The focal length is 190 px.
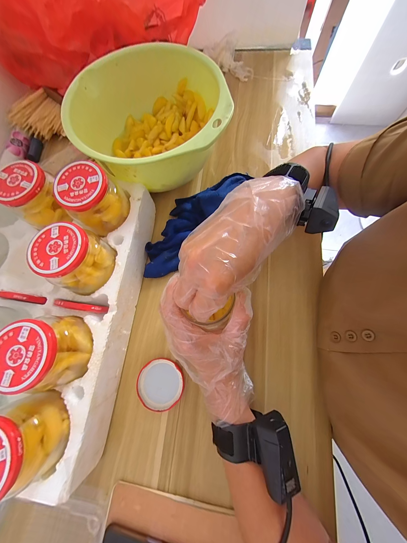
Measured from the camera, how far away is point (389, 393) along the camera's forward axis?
0.193 m

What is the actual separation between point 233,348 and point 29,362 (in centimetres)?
21.1

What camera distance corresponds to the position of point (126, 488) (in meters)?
0.262

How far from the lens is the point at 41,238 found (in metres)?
0.235

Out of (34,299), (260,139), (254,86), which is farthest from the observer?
(254,86)

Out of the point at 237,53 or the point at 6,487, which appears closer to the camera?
the point at 6,487

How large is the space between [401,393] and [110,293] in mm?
344

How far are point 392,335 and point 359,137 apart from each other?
209.1 centimetres

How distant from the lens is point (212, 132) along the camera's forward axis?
0.893 ft

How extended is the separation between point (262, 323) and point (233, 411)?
136mm

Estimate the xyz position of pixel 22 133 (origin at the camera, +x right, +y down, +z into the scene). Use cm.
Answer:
(-40.9, -31.2, 43.4)

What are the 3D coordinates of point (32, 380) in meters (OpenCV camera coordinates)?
(-0.168, 0.107, 0.189)

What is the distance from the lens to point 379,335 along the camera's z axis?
21.9 centimetres

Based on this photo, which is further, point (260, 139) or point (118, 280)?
point (260, 139)

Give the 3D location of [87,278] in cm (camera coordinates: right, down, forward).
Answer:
(-15.6, 0.9, 25.9)

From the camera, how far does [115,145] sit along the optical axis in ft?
1.296

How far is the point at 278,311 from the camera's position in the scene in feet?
1.051

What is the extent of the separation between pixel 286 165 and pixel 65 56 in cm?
48.3

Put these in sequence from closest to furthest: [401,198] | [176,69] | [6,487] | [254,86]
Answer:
1. [6,487]
2. [401,198]
3. [176,69]
4. [254,86]

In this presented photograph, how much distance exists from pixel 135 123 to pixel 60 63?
175 millimetres

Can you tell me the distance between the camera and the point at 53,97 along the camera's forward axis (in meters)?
0.434

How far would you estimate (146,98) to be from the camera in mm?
412

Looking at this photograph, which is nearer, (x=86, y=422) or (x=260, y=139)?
(x=86, y=422)
